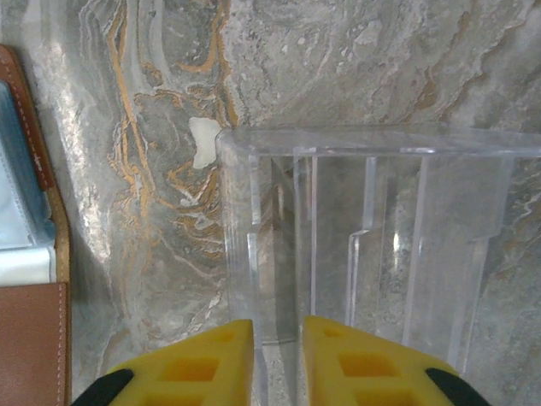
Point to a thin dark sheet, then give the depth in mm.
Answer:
(284, 254), 155 mm

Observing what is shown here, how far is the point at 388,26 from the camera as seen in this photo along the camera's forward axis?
126 mm

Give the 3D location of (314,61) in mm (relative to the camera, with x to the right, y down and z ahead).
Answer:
(17, -56, 130)

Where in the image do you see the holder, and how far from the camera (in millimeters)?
[23,220], 134 millimeters

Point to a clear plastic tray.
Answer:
(391, 237)

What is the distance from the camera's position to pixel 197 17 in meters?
0.127

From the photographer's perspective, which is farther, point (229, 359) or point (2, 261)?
point (2, 261)

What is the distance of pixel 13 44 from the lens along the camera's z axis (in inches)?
5.15

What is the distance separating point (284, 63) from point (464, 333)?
0.155 metres

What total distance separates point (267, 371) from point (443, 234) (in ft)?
0.367

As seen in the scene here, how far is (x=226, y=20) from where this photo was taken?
0.416 feet

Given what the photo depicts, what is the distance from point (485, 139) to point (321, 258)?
86 mm

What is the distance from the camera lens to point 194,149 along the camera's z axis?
142 millimetres

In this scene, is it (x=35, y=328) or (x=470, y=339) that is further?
(x=470, y=339)

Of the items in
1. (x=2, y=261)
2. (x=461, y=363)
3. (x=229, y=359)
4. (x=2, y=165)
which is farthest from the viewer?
(x=461, y=363)

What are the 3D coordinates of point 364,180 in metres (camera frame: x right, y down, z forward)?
(0.040, -0.010, 0.143)

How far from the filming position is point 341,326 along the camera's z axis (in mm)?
79

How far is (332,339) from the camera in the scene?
74mm

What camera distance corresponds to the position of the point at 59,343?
14.4 centimetres
